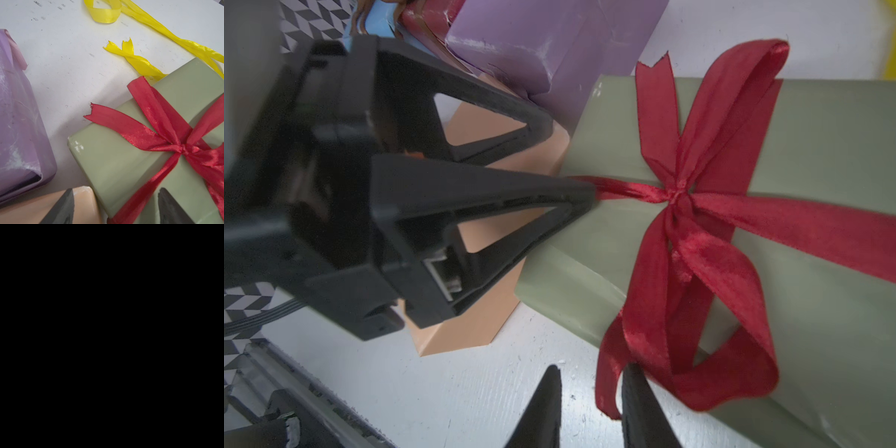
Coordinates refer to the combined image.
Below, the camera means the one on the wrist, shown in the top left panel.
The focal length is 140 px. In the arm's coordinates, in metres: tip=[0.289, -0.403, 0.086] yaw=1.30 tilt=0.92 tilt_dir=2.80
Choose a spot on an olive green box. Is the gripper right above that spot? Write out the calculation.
Olive green box: at (113, 159)
Going straight down, the gripper lands at: (105, 189)
Error right in the picture ≈ 0.006 m
Error up in the picture ≈ 0.020 m
Picture right, in the arm's axes = (cos(yaw), sin(yaw)) = (cos(1.30), sin(1.30)) = (0.267, 0.964)
Picture up, in the arm's axes = (-sin(yaw), cos(yaw)) = (-0.964, 0.267)
Move = error right × picture right + error up × picture up = 0.006 × (0.267, 0.964) + 0.020 × (-0.964, 0.267) = (-0.018, 0.011) m
Target = tip + move = (0.289, -0.403) + (-0.018, 0.011) = (0.271, -0.392) m
Distance to move = √((-0.018)² + 0.011²) = 0.021 m
Lined up (within 0.02 m)? 0.021 ≥ 0.02, so no
